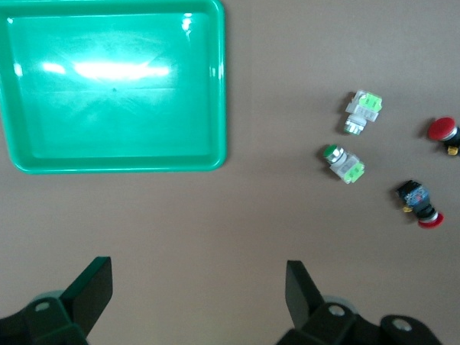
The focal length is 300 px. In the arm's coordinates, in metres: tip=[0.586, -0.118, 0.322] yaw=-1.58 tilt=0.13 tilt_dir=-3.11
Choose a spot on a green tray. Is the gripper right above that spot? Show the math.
Green tray: pixel (220, 78)
Where the gripper would land: (210, 162)
Offset right in the picture ≈ 0.018 m
Offset up in the picture ≈ 0.126 m
Picture right, in the arm's axes = (cos(yaw), sin(yaw)) = (cos(-1.58), sin(-1.58)) = (-0.009, -1.000)
Picture up, in the arm's axes = (-sin(yaw), cos(yaw)) = (1.000, -0.009)
Move = offset right · picture right + offset up · picture up = 0.018 · (-0.009, -1.000) + 0.126 · (1.000, -0.009) = (0.126, -0.019) m
New position = tip + move = (0.586, -0.118) + (0.126, -0.019) = (0.712, -0.137) m
Distance to move = √(0.126² + (-0.019)²) = 0.127 m
Lined up (within 0.02 m)? 0.127 ≥ 0.02, so no
